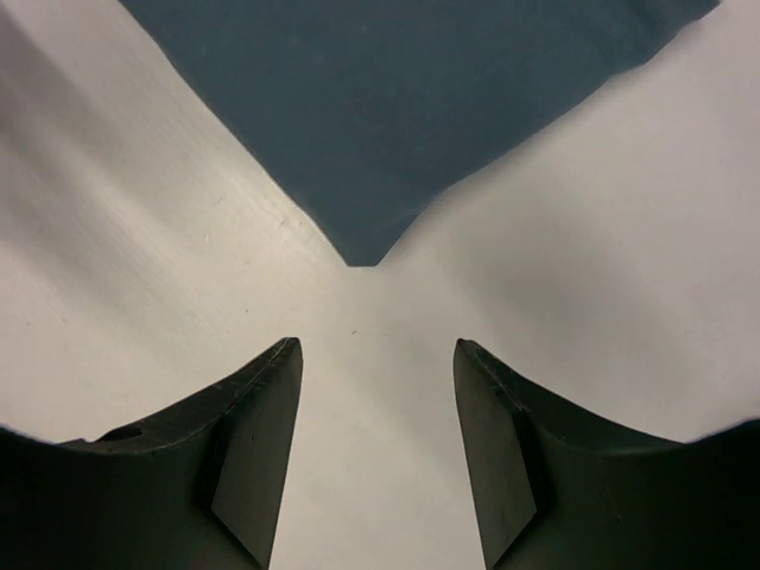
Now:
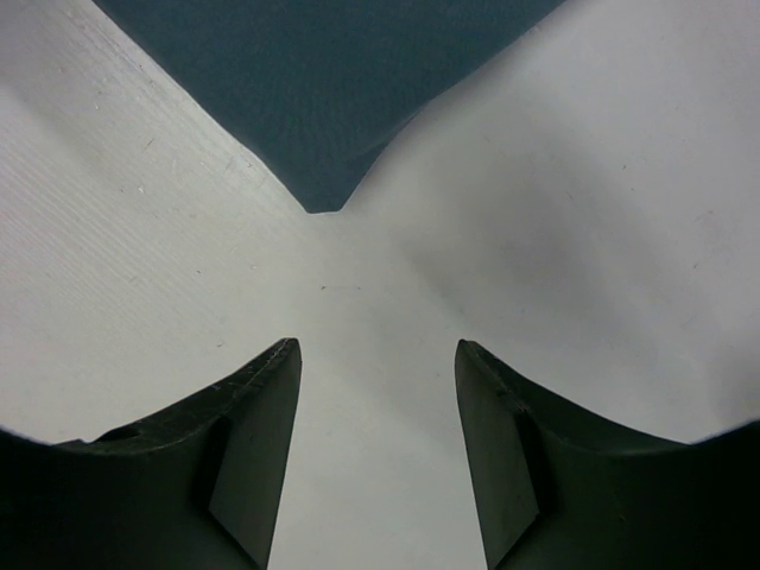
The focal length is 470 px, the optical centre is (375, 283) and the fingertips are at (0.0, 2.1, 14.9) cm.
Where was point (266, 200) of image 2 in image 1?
[311, 253]
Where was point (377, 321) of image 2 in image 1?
[399, 363]
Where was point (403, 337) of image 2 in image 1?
[421, 379]
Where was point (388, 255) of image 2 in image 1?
[414, 307]
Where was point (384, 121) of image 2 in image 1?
[417, 195]
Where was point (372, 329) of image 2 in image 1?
[394, 370]
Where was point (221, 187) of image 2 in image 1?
[275, 240]
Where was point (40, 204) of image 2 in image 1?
[121, 245]
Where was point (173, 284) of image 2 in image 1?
[223, 320]
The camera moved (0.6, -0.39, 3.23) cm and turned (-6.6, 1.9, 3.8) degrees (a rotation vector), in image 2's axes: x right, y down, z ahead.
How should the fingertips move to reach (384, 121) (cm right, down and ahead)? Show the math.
Same point in image 1: (417, 195)
Lens distortion: small
Corrected for the turn = (417, 195) rotated by (6.6, -1.9, -3.8) degrees = (394, 136)
Disparity in y = 136 - 121 = 15 px
Pixels from centre = 136 - 283 = -147 px
Depth = (focal length · move down - pixels from centre · move ahead) / disparity = (470 · (-0.39) - (-147) · 3.23) / 15 = (-183.3 - (-474.81)) / 15 = 291.51 / 15 = 19.4 cm
Right of the camera = (x - centre x) · depth / focal length = (384 - 375) · 19.4 / 470 = 0.4 cm
Down from the camera = (y - centre y) · depth / focal length = (121 - 283) · 19.4 / 470 = -6.7 cm
Offset = (right, down, depth) - fingertips = (0.4, -6.7, 19.4) - (0.0, 2.1, 14.9) = (0.4, -8.8, 4.5) cm
Is that point where the fingertips would close? no
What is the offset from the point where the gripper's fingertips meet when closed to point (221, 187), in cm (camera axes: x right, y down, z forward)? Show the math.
Same point in image 1: (275, 240)
Lens distortion: small
Corrected for the turn = (275, 240) rotated by (6.6, -1.9, -3.8) degrees = (252, 192)
Disparity in x = 252 - 221 = 31 px
Pixels from centre = 252 - 375 = -123 px
Depth = (focal length · move right - pixels from centre · move ahead) / disparity = (470 · 0.6 - (-123) · 3.23) / 31 = (282 - (-397.29)) / 31 = 679.29 / 31 = 21.9 cm
Right of the camera = (x - centre x) · depth / focal length = (221 - 375) · 21.9 / 470 = -7.2 cm
Down from the camera = (y - centre y) · depth / focal length = (187 - 283) · 21.9 / 470 = -4.5 cm
Offset = (right, down, depth) - fingertips = (-7.2, -4.5, 21.9) - (0.0, 2.1, 14.9) = (-7.2, -6.6, 7.0) cm
Is that point where the fingertips would close? no
